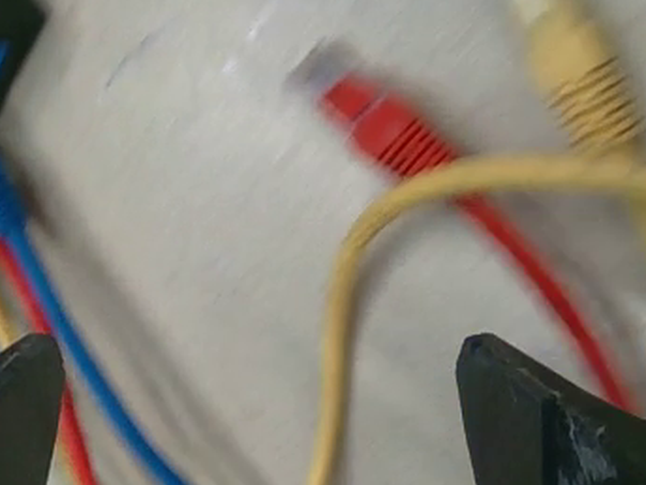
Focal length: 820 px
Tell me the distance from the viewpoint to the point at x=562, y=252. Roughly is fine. Close to 0.17 metres.
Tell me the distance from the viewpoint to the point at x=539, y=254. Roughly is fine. Close to 0.17 metres.
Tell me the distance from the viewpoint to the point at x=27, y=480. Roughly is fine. Close to 0.12 metres.
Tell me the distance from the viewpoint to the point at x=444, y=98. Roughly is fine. Close to 0.17 metres.
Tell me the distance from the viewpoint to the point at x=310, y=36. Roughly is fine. Close to 0.18 metres.
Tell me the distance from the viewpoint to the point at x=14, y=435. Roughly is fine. Close to 0.11 metres.
